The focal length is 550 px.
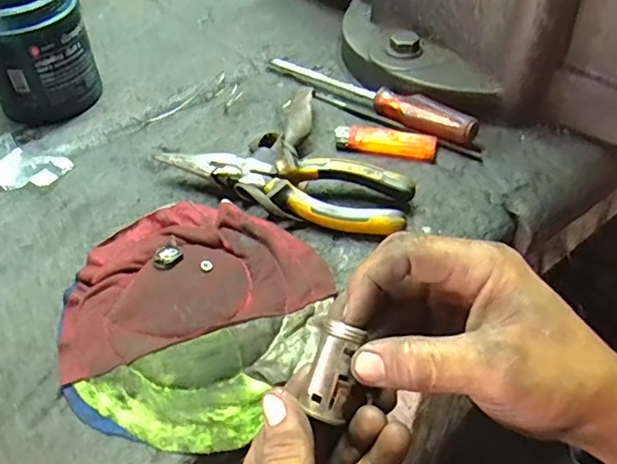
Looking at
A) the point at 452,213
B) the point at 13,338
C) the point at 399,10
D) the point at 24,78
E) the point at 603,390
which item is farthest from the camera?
the point at 399,10

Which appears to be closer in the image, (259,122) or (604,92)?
(604,92)

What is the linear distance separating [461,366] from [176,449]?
0.151m

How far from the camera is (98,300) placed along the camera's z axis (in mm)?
342

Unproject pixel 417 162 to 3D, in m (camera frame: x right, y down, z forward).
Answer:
(0.085, -0.054, 0.436)

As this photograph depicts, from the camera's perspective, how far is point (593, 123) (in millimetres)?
439

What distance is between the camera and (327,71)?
544mm

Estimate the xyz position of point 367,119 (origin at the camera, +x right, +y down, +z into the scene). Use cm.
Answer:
(5.0, -9.8, 48.1)

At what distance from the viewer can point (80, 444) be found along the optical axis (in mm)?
286

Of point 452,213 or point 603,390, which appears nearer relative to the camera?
point 603,390

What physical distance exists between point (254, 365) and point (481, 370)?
12.6 cm

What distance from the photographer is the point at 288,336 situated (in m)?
0.321

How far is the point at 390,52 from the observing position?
19.24 inches

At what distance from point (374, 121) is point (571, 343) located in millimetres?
278

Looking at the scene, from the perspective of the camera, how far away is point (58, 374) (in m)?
0.314

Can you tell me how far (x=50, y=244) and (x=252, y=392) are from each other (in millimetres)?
196

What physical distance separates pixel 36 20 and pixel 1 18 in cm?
2.7

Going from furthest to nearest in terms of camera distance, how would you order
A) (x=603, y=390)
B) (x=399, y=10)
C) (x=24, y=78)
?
(x=399, y=10), (x=24, y=78), (x=603, y=390)

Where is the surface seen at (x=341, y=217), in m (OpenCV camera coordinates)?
(0.022, -0.010, 0.379)

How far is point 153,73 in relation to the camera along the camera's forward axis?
539 mm

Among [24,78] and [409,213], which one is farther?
[24,78]

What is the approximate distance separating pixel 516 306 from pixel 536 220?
0.561 ft

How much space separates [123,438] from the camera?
11.26 inches
